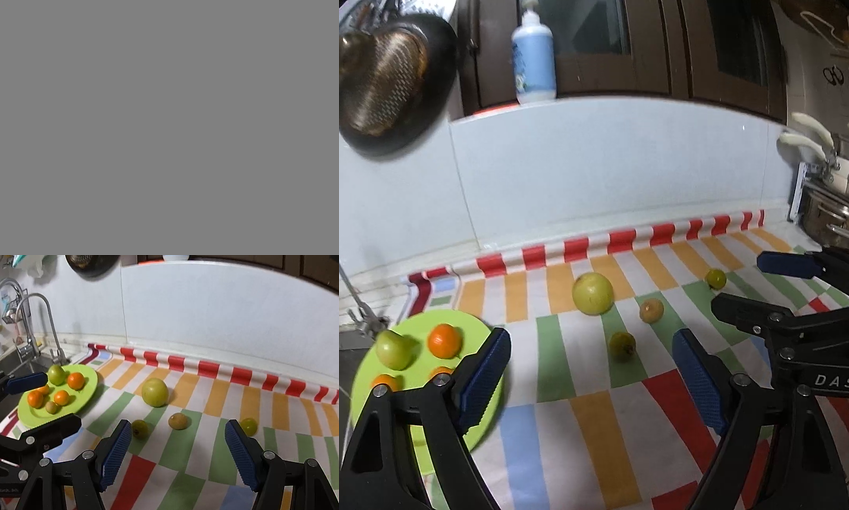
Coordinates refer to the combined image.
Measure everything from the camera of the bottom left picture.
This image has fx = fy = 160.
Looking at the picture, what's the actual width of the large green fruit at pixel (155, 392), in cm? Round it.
About 5 cm.
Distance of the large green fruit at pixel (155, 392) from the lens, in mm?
About 272 mm.
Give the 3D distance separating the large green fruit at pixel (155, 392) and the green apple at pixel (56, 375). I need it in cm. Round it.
About 25 cm.
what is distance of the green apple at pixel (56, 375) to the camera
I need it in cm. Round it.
About 31 cm.
